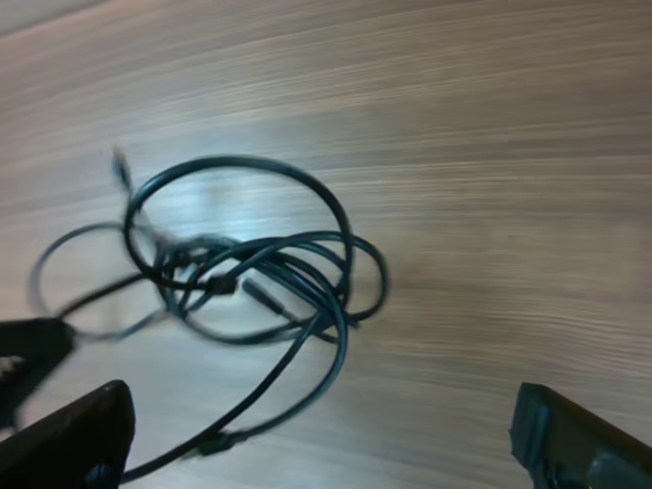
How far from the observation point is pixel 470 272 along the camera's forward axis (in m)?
0.331

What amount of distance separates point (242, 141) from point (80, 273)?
246 mm

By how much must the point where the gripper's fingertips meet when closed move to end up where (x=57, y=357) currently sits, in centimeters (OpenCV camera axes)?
(-12.9, 1.9, 11.5)

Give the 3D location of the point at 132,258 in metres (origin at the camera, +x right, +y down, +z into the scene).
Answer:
(-0.205, 0.015, 0.467)

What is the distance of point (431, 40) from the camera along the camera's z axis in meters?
0.359

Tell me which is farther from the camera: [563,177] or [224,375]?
[224,375]

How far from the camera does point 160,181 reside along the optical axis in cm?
46.1

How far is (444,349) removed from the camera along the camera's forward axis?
33.3 centimetres

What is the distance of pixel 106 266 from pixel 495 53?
17.04 inches

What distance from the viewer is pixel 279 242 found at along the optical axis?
39.3 cm

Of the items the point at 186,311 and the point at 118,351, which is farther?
the point at 118,351

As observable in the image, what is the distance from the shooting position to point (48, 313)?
1.675ft

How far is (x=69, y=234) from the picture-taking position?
0.508m

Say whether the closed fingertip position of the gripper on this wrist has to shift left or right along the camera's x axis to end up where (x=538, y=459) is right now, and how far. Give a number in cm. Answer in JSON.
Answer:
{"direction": "right", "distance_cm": 4.1}

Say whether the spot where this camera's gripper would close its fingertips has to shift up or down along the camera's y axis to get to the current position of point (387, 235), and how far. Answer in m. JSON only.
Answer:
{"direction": "up", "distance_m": 0.042}

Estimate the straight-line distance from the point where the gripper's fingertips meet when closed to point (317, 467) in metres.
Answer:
0.309

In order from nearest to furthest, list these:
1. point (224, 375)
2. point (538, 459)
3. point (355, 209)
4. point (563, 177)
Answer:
point (538, 459), point (563, 177), point (355, 209), point (224, 375)

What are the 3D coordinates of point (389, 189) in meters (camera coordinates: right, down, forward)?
(0.052, -0.045, 0.362)

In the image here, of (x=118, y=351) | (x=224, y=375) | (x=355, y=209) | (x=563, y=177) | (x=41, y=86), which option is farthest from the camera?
(x=41, y=86)

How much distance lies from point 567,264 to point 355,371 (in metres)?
0.179

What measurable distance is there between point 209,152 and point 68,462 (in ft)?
1.298

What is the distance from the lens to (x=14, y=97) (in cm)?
57.6

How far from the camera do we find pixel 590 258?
30.0 centimetres

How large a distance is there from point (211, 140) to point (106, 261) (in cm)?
18.0

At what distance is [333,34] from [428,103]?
114mm

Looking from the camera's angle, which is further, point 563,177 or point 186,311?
point 186,311

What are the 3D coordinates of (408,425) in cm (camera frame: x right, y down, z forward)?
(6.4, 14.0, 33.9)
